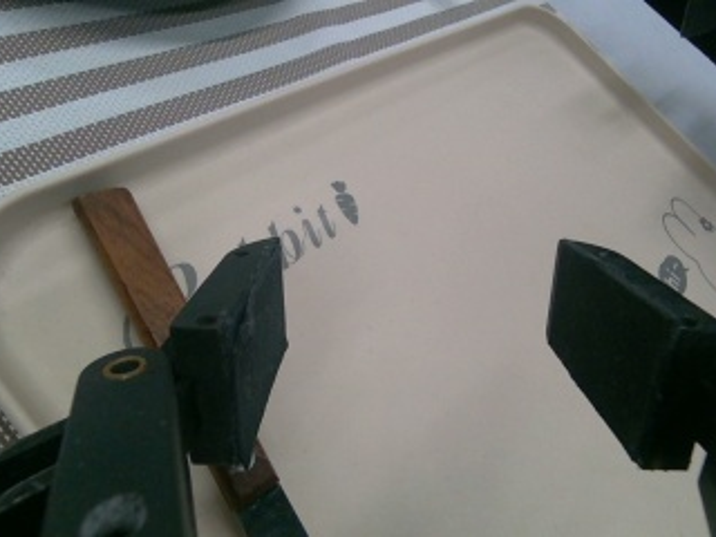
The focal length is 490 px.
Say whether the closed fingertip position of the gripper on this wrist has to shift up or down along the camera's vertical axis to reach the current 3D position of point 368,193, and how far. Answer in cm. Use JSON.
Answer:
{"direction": "up", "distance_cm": 3.7}

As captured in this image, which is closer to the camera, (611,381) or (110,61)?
(611,381)

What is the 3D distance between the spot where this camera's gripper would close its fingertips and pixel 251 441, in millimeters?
49

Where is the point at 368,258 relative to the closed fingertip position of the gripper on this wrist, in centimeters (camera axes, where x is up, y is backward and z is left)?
(1.0, -7.1, 0.9)

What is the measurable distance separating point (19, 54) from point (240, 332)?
6.34 inches

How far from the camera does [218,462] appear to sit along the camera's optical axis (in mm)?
75

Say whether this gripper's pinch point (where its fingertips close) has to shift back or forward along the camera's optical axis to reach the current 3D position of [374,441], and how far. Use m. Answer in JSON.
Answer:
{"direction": "forward", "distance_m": 0.037}

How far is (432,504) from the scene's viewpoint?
0.482 feet

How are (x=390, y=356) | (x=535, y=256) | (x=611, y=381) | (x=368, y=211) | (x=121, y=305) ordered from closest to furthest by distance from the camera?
(x=611, y=381)
(x=121, y=305)
(x=390, y=356)
(x=368, y=211)
(x=535, y=256)

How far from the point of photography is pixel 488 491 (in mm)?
156

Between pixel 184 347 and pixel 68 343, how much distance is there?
3.13 inches

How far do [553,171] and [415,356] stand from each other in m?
0.15

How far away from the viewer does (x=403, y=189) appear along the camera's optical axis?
0.682 feet

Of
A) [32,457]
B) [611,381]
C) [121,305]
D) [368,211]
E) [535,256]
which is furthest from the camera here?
[535,256]

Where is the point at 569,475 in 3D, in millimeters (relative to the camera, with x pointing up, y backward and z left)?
(-74, -171, -76)

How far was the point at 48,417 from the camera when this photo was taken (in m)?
0.12

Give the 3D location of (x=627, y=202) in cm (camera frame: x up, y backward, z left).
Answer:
(3.8, -27.6, -15.6)

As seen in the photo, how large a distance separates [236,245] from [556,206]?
16.6 centimetres

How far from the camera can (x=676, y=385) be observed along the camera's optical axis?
7.2cm

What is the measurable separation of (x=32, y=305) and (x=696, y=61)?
0.55 meters

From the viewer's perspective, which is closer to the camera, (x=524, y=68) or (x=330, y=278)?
(x=330, y=278)

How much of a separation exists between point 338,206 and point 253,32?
100 mm

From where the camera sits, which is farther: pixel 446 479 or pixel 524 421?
pixel 524 421

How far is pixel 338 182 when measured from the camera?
0.640ft

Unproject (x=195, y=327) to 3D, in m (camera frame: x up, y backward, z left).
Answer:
(-0.009, -0.070, 0.023)

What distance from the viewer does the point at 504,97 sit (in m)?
0.28

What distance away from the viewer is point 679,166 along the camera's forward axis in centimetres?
32.2
